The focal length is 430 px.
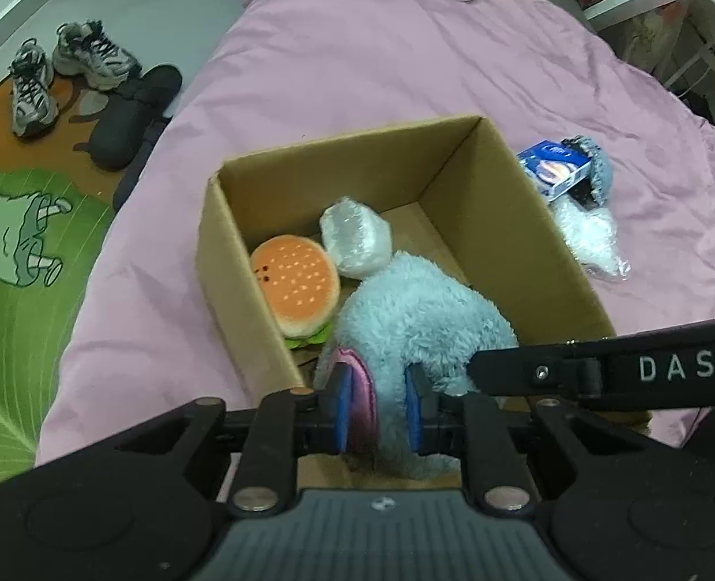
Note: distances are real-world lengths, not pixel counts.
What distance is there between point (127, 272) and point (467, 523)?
232 mm

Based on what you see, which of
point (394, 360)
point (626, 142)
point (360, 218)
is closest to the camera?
point (394, 360)

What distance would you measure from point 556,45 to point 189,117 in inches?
18.54

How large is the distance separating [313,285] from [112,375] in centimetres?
12.3

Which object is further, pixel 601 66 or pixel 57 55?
pixel 57 55

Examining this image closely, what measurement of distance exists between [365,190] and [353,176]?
0.020m

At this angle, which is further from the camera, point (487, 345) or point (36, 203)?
point (36, 203)

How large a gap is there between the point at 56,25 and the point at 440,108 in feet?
3.836

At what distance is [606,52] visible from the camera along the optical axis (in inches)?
18.52

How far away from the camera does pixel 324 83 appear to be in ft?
1.041

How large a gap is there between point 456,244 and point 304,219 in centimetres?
10.4

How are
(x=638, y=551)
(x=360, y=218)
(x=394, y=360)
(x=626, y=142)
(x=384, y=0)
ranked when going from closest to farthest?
1. (x=638, y=551)
2. (x=394, y=360)
3. (x=360, y=218)
4. (x=384, y=0)
5. (x=626, y=142)

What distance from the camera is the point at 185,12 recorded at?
3.041ft

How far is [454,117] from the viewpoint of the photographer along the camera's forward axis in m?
0.212

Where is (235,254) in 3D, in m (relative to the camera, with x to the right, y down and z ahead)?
(-0.046, -0.013, 0.156)

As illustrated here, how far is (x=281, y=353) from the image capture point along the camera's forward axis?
0.146 metres

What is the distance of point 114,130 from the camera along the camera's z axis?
689 mm

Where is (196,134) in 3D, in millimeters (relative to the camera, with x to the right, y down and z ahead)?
(-113, -106, 269)

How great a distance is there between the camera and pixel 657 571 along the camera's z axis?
0.038 m

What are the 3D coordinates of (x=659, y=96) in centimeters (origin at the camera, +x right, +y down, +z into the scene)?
(46.6, -29.7, 49.2)

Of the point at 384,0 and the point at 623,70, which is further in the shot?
the point at 623,70

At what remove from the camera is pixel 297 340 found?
0.216 m

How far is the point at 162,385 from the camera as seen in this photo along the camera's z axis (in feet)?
0.689
